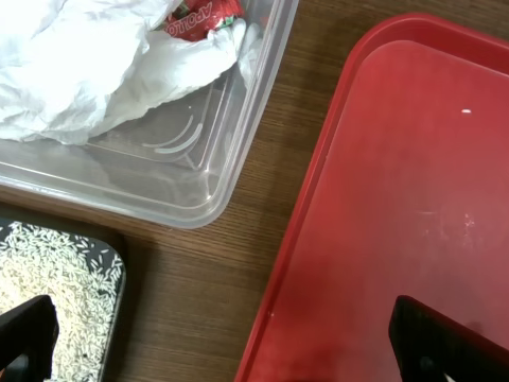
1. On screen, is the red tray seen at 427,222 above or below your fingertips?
above
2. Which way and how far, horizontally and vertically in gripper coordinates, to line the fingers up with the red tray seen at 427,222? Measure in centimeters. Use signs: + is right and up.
16.0, -6.9
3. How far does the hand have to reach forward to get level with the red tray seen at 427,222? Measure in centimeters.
16.3
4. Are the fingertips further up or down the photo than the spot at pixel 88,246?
down
